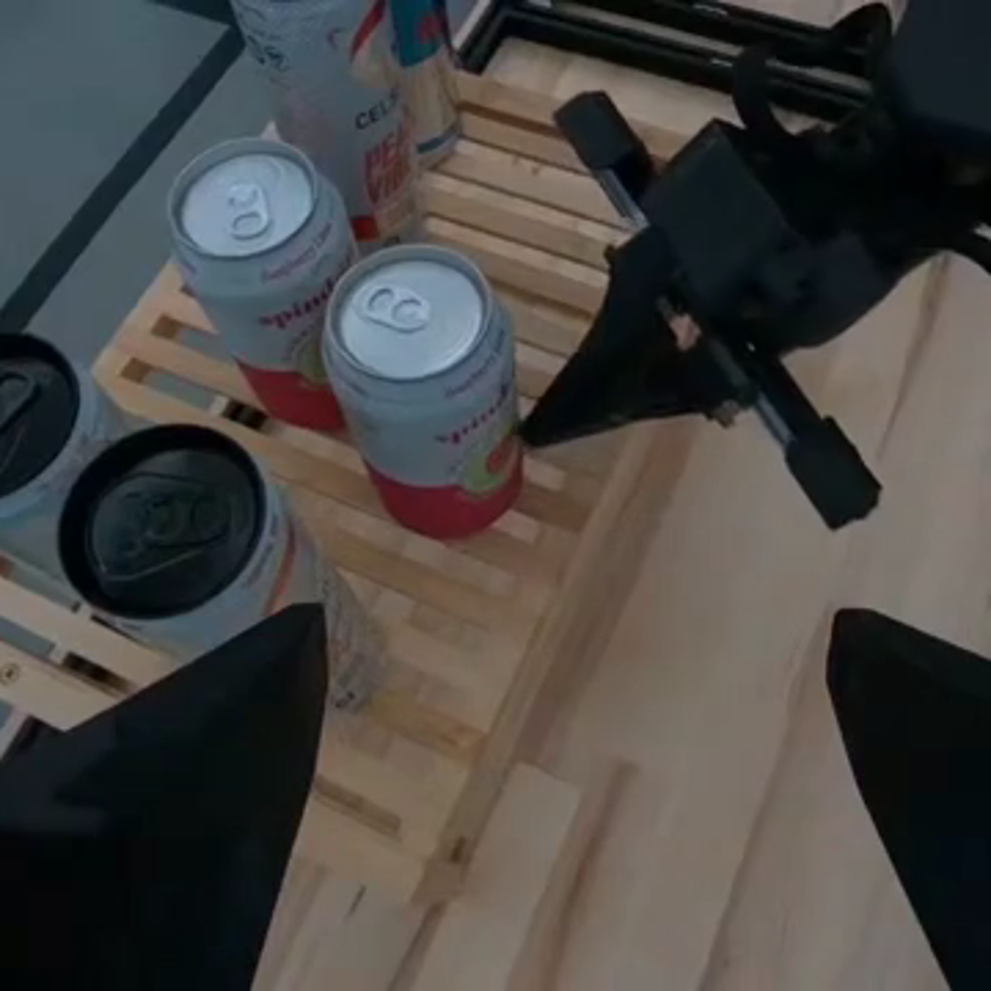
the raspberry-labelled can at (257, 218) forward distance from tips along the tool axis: 23 centimetres
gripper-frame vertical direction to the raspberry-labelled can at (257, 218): up
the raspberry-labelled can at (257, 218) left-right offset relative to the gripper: left 10 centimetres
